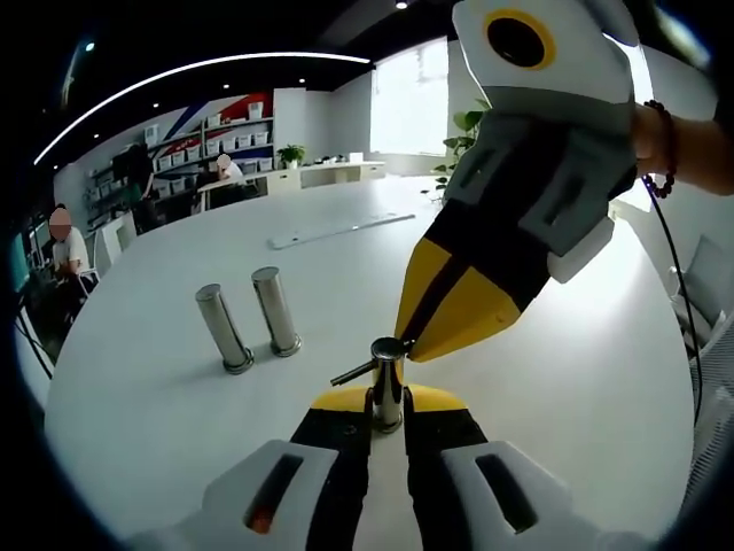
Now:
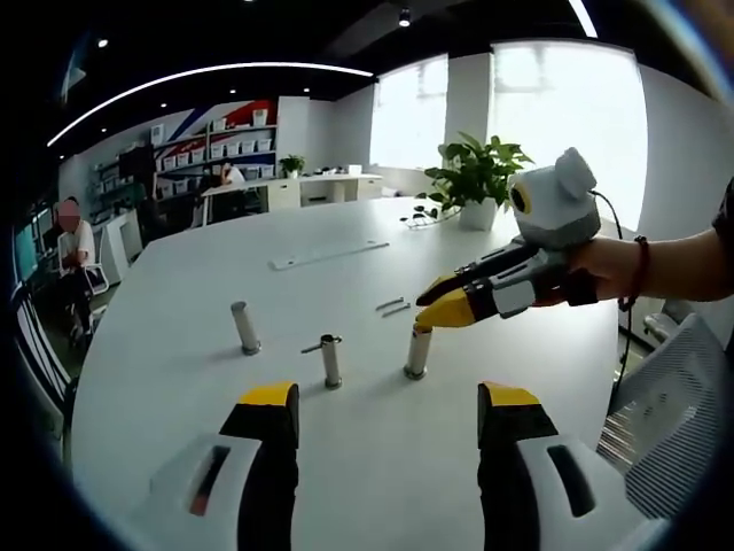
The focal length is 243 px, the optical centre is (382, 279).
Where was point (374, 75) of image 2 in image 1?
[371, 61]
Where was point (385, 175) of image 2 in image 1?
[388, 161]
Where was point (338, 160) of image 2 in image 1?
[338, 149]
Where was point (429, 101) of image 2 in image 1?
[429, 85]
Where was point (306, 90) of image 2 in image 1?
[302, 80]
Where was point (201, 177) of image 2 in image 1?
[197, 174]
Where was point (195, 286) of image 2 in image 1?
[174, 276]
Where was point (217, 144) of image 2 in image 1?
[213, 140]
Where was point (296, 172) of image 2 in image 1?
[295, 162]
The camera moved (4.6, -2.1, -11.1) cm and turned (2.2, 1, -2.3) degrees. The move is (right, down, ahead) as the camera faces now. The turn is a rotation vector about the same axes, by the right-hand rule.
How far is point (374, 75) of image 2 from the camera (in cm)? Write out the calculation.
Match in image 1: (371, 61)
Lens distortion: too large to triangulate
Estimated depth ≈ 331.7 cm
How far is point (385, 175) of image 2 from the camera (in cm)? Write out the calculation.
Match in image 1: (388, 161)
Lens distortion: too large to triangulate
Estimated depth ≈ 389.3 cm
